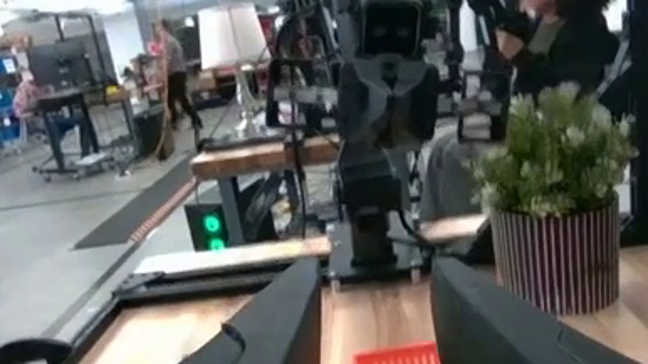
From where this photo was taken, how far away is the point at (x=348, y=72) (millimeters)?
405 millimeters.
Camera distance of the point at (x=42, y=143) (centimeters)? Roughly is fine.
562 centimeters.
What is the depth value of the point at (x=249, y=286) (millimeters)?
758 millimeters.
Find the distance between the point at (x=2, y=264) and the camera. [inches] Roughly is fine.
142 inches.
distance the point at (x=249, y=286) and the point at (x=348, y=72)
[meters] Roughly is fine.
0.44 meters.
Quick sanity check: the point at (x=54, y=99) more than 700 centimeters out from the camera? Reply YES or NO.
NO.
